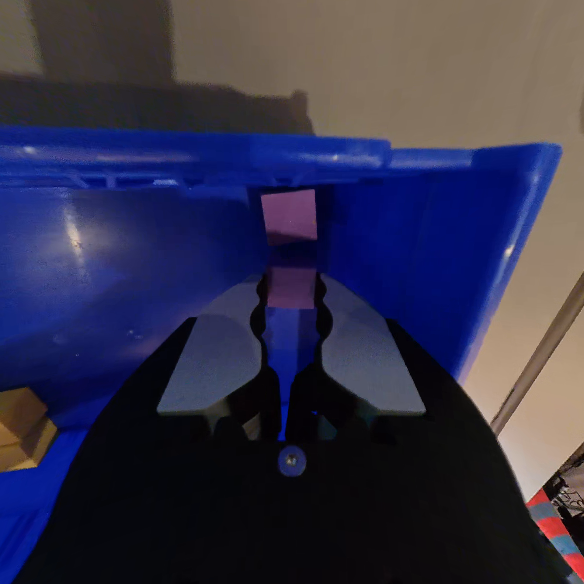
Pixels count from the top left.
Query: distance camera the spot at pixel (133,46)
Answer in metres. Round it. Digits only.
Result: 0.10
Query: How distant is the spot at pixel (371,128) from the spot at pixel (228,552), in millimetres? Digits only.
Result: 166
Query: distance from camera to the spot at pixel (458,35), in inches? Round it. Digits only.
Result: 5
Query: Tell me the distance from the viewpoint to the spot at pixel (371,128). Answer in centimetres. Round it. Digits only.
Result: 13
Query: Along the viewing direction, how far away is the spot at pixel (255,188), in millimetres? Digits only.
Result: 134
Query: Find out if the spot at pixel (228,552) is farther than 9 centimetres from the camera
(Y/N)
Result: N.
